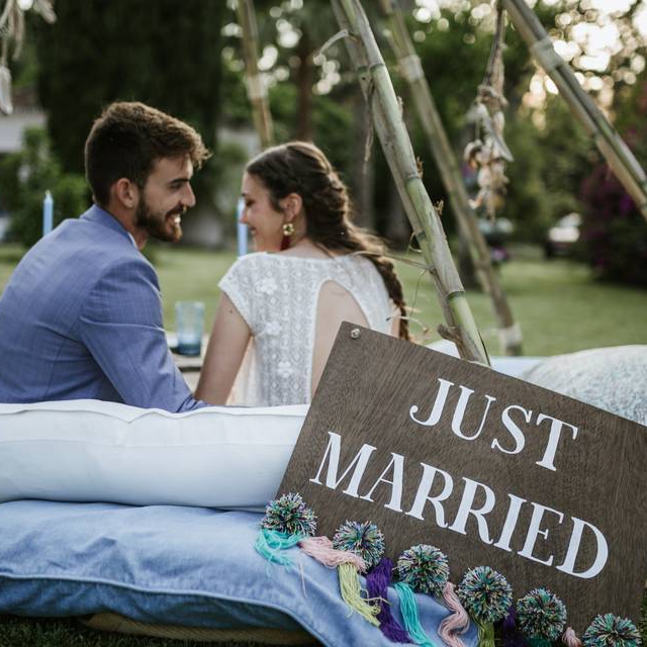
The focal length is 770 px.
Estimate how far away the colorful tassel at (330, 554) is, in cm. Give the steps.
Opposite edges: (304, 539), (361, 572)
Real size ≈ 14.3 cm
Size in the image = √((361 − 304)² + (572 − 539)²) = 66 px
Distance = focal length × real size / size in the image = 770 × 14.3 / 66 = 166.8 cm
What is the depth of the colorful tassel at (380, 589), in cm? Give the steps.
Opposite edges: (383, 557), (405, 643)
Real size ≈ 18.8 cm
Size in the image = √((405 − 383)² + (643 − 557)²) = 89 px
Distance = focal length × real size / size in the image = 770 × 18.8 / 89 = 162.7 cm
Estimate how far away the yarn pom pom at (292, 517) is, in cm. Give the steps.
Opposite edges: (261, 521), (317, 521)
Real size ≈ 12.6 cm
Size in the image = 317 − 261 = 56 px
Distance = focal length × real size / size in the image = 770 × 12.6 / 56 = 173.2 cm
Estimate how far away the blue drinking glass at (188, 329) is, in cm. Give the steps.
Opposite edges: (190, 300), (189, 357)
Real size ≈ 24.1 cm
Size in the image = √((190 − 189)² + (357 − 300)²) = 57 px
Distance = focal length × real size / size in the image = 770 × 24.1 / 57 = 325.6 cm
